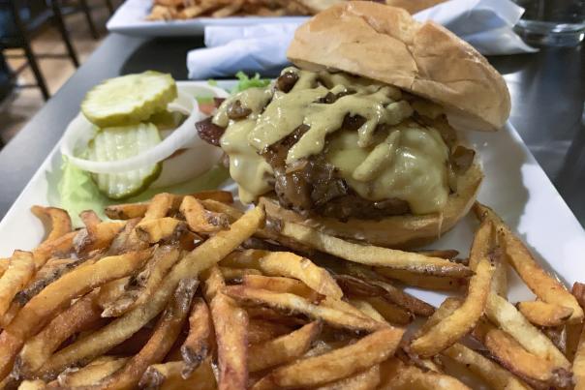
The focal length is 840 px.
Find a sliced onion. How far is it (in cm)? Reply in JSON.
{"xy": [144, 159], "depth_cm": 42.1}
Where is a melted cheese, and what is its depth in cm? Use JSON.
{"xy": [345, 149], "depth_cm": 36.3}
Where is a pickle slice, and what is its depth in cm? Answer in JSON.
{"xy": [129, 99], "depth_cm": 44.6}
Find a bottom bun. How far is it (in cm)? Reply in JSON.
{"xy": [395, 224], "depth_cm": 36.6}
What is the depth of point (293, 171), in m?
0.359
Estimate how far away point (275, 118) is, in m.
0.366
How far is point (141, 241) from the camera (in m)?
0.330
